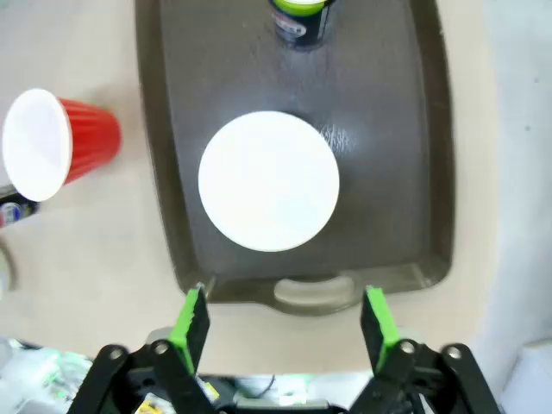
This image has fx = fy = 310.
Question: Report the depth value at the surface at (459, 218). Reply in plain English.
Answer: The surface at (459, 218) lies at roughly 29.4cm from the camera.

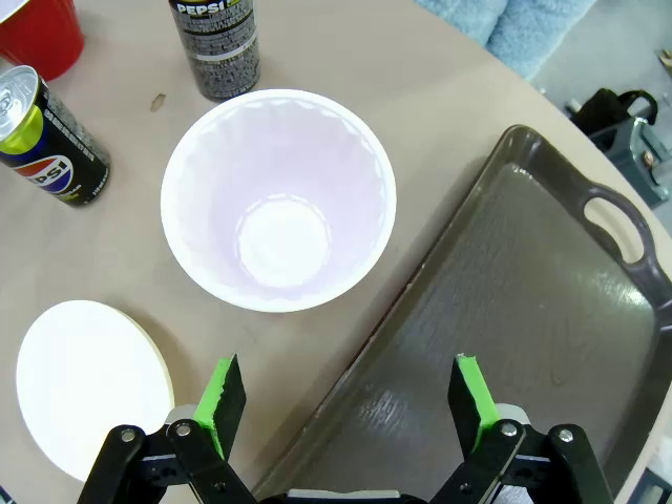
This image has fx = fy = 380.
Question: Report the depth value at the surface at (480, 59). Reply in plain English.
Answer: The surface at (480, 59) lies at roughly 30.9cm from the camera.

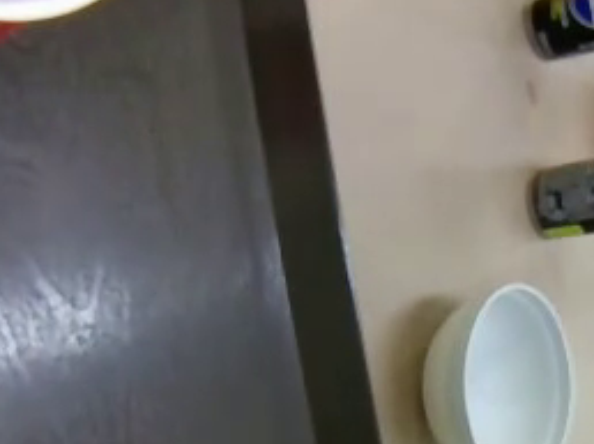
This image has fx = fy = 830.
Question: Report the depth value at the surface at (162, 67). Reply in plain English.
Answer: The surface at (162, 67) lies at roughly 36.2cm from the camera.

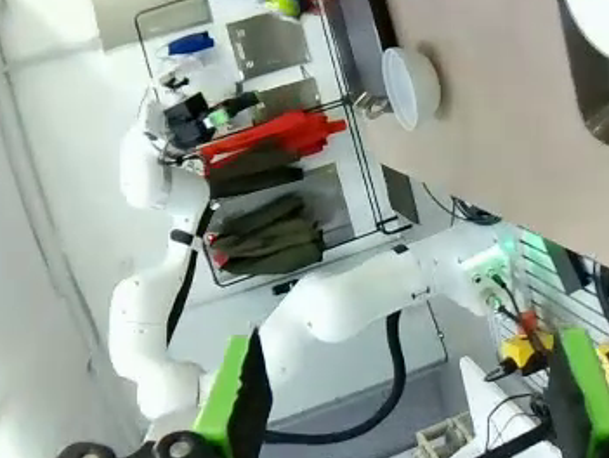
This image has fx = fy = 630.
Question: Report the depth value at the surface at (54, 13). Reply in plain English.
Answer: The surface at (54, 13) lies at roughly 399.5cm from the camera.

